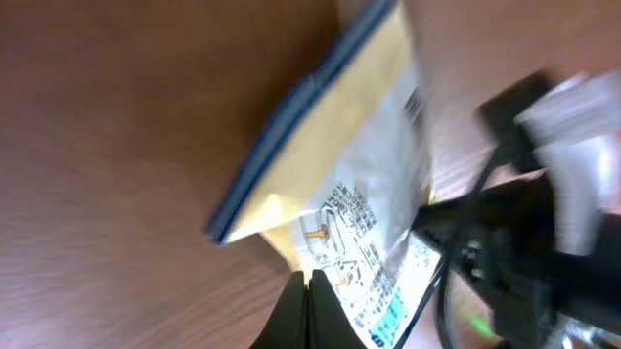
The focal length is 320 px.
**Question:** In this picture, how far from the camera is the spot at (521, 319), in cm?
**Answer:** ~16.5 cm

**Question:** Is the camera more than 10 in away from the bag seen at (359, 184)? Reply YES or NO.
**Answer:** NO

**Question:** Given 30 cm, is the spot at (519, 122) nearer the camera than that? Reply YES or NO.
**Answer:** YES

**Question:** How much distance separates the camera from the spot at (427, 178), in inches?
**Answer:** ~9.9 in

